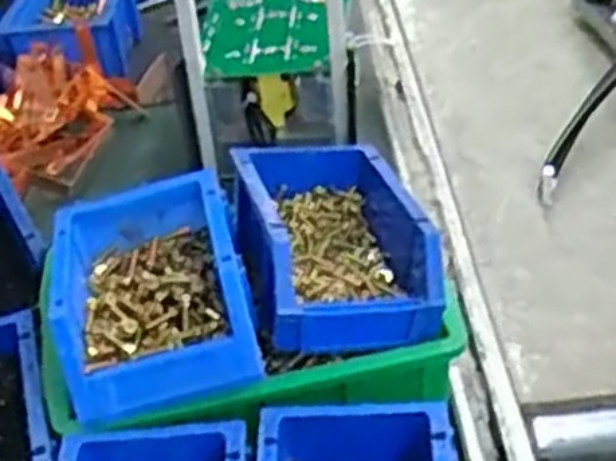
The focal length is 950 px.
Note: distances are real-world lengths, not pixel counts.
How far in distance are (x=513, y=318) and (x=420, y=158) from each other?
0.731ft

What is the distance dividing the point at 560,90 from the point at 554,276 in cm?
28.6

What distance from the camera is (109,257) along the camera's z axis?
609mm

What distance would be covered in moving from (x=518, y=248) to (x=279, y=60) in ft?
0.771

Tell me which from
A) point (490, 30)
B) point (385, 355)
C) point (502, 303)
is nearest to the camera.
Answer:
point (385, 355)

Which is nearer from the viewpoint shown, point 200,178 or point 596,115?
point 200,178

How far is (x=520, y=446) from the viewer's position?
589 mm

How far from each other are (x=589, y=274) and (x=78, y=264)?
374mm

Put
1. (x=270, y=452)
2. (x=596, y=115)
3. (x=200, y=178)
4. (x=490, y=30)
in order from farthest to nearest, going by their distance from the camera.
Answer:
(x=490, y=30) > (x=596, y=115) > (x=200, y=178) > (x=270, y=452)

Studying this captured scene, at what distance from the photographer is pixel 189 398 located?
517 millimetres

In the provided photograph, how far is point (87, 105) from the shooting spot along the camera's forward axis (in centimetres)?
90.8

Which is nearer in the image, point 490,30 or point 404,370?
point 404,370

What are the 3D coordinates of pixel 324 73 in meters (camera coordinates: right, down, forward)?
(0.011, -0.111, 0.675)

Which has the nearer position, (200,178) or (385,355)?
(385,355)

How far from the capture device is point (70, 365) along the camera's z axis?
1.668ft

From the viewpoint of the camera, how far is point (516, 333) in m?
0.669

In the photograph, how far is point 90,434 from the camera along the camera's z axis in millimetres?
508

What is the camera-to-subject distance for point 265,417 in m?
0.504

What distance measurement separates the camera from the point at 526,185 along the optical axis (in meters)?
0.805

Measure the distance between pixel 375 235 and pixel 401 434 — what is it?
154 mm

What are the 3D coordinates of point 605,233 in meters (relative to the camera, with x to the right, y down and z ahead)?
(0.232, 0.003, 0.744)

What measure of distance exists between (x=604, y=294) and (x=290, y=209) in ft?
0.786

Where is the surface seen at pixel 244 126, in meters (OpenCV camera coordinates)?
(-0.047, -0.077, 0.703)
